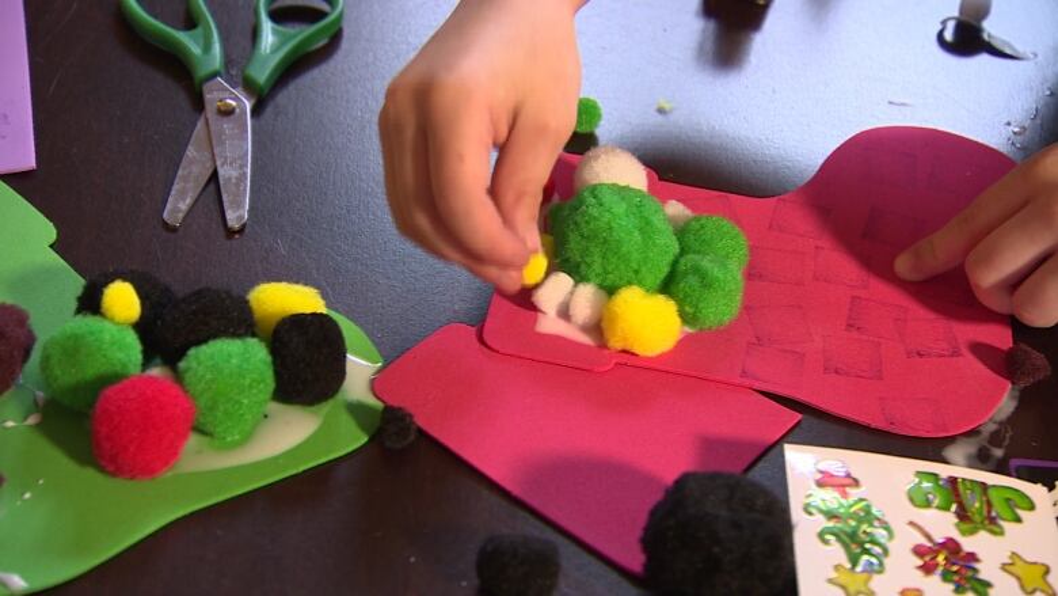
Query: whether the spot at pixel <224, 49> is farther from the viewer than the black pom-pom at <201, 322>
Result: yes
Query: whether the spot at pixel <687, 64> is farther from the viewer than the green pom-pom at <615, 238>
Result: yes
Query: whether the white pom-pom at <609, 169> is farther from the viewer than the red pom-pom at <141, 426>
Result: yes
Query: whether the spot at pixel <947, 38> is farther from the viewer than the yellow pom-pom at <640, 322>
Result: yes
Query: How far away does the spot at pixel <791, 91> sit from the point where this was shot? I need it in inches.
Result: 27.2
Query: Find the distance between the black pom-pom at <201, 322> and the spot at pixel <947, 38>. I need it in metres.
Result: 0.417
